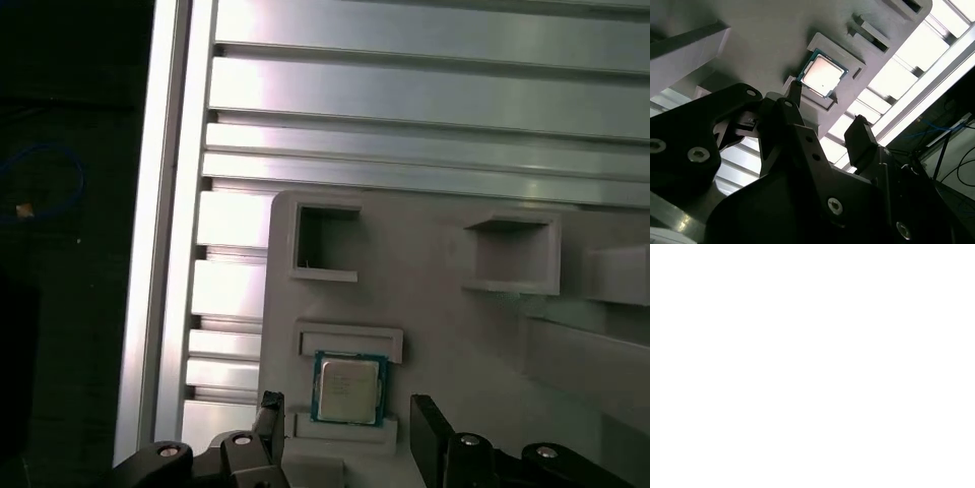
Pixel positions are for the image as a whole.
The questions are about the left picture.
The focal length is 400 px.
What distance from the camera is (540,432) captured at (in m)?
0.220

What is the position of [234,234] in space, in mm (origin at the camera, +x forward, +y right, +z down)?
(232, -53, -8)

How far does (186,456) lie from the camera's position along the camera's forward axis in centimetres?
9.7

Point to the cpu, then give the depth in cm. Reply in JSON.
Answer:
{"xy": [350, 388], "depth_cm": 20.7}

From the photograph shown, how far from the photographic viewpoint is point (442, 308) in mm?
223

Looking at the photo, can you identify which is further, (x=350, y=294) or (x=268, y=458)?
(x=350, y=294)

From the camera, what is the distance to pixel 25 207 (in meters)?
1.096

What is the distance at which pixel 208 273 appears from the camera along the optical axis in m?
0.231

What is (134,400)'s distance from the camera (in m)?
0.227

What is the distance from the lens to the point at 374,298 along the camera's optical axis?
22.3cm

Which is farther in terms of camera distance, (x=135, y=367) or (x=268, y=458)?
(x=135, y=367)

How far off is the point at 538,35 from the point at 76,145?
47.40 inches

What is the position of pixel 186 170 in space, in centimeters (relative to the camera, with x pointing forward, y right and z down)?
(23.3, -8.1, -4.6)

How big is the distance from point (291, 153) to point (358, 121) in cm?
4.3

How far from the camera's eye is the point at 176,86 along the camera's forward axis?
237 millimetres

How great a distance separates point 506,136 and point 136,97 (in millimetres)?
1133

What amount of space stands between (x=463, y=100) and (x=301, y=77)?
9.7 cm
